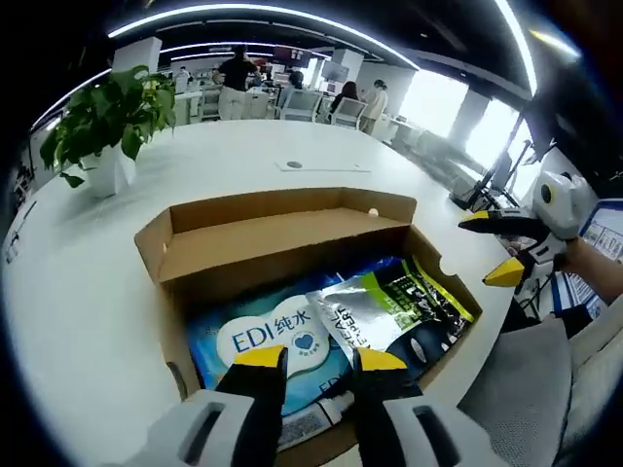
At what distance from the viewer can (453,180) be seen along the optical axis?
183.7cm

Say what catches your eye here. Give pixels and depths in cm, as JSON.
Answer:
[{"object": "blue-and-white EDI pack", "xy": [268, 341], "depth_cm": 16.5}, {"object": "darker blue pack", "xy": [362, 269], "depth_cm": 23.1}]

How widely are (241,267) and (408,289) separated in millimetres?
173

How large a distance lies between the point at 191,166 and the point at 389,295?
0.509 m

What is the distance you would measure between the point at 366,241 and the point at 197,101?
125.41 inches

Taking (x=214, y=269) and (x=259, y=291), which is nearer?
(x=214, y=269)

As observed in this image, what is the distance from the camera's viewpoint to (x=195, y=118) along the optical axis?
6.603ft

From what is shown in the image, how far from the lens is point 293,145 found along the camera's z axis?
0.609m

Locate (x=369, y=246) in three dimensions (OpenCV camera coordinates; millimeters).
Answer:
(57, -9, 238)

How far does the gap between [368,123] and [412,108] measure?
1837 mm

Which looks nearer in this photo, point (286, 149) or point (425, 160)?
point (286, 149)

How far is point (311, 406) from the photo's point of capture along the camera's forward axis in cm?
13.8

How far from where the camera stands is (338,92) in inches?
110.67

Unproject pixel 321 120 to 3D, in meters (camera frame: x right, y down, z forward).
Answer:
(0.010, -2.058, 2.672)

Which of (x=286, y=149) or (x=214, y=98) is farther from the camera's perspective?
(x=214, y=98)

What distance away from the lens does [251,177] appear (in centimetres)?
41.2

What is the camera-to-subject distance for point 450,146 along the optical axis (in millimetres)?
3122

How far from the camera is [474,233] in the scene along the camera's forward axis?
1.770 ft
